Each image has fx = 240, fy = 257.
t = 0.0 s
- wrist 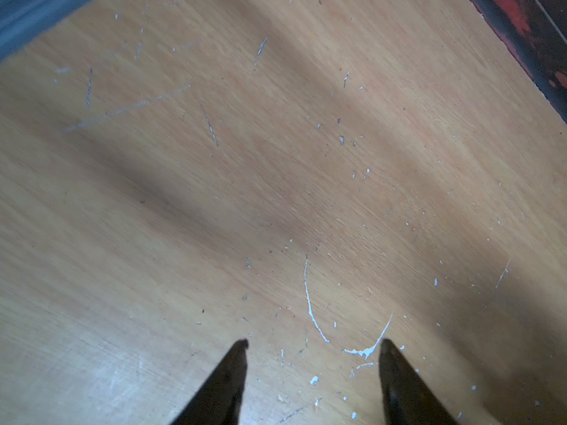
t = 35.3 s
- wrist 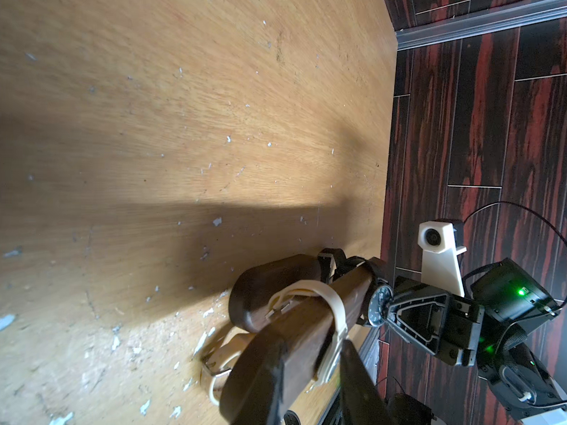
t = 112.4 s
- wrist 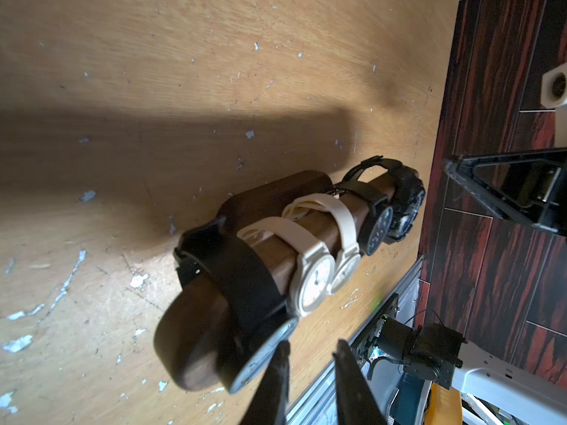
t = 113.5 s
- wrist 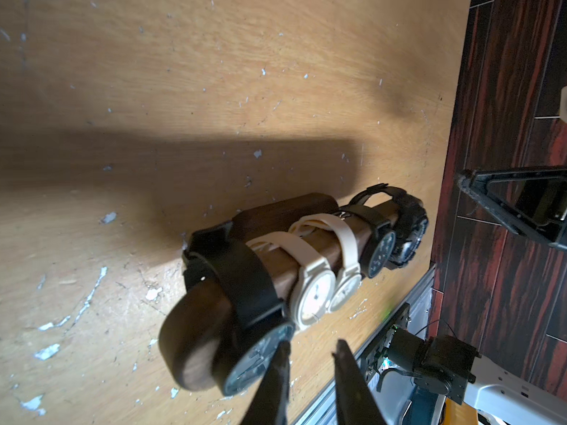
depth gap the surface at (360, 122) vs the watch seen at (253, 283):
7.1 inches
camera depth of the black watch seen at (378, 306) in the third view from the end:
9.1 inches
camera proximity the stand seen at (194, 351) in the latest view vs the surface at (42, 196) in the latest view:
the stand seen at (194, 351) in the latest view
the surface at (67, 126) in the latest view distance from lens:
5.0 inches
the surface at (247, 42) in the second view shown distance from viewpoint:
7.5 inches
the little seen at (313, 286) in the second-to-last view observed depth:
4.9 inches
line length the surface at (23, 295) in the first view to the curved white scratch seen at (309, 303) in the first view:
6.9 inches
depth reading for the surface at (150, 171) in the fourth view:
6.0 inches
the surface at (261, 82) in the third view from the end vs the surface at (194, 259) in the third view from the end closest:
the surface at (194, 259) in the third view from the end
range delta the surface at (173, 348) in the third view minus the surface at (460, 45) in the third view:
-16.9 inches
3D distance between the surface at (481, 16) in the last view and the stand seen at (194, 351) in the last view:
30.1 inches
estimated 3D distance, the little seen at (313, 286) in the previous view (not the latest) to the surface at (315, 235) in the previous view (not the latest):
1.0 inches
